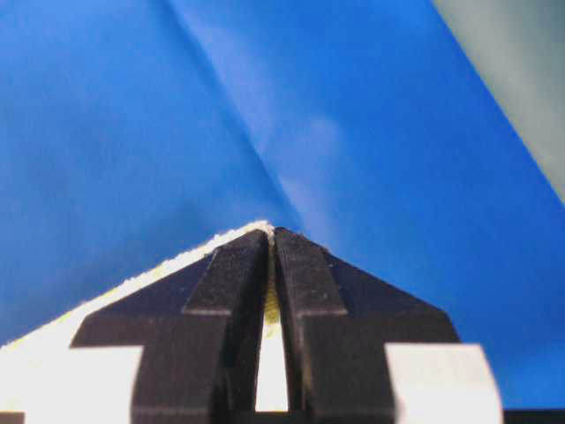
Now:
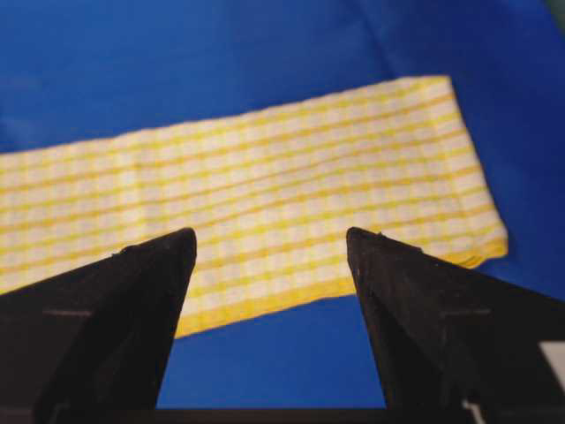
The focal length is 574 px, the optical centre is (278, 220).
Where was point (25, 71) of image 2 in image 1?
out of view
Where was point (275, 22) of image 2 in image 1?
out of view
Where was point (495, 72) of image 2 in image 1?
out of view
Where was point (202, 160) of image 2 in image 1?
out of view
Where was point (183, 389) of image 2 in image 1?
out of view
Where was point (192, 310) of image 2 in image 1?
out of view
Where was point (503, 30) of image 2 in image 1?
out of view
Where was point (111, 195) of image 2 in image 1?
out of view
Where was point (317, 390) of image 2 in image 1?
out of view
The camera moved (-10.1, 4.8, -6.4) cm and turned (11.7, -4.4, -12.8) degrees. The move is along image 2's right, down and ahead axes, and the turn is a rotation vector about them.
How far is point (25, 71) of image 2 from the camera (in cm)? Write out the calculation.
Match in image 1: out of view, so can't triangulate
Estimated depth ≈ 40.5 cm
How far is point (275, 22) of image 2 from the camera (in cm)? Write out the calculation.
Match in image 1: out of view, so can't triangulate
Estimated depth ≈ 42.1 cm
